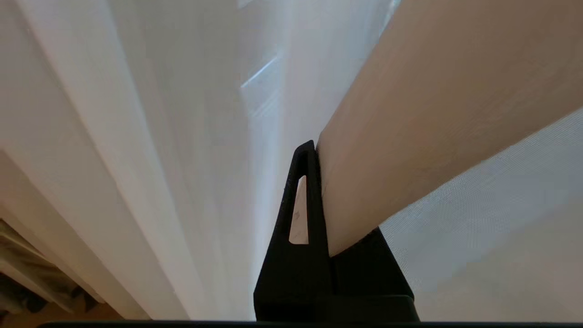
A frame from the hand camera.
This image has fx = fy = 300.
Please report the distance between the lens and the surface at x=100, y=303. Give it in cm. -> 112
